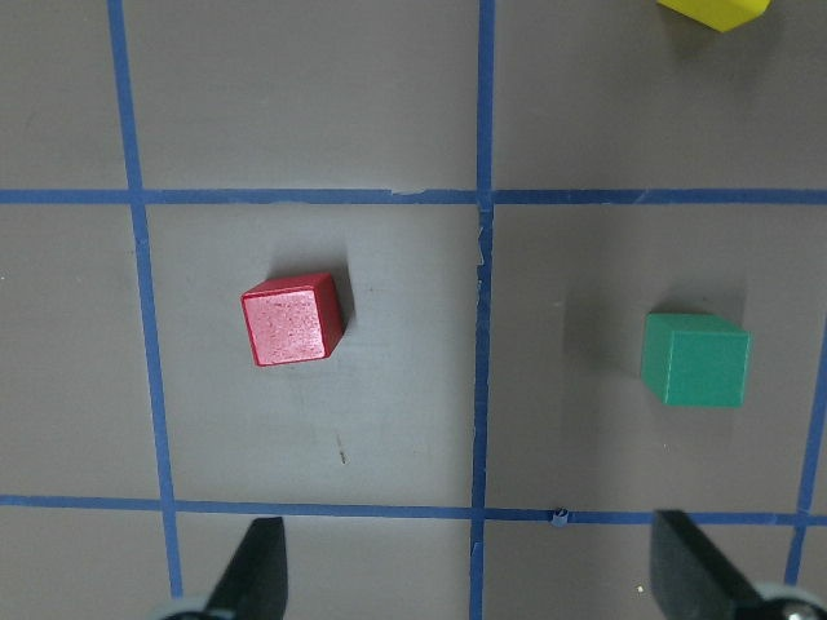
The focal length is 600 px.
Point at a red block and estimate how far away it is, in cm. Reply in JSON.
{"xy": [293, 320], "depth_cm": 37.5}
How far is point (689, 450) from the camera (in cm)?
43.8
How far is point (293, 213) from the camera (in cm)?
41.2
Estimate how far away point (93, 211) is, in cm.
41.8
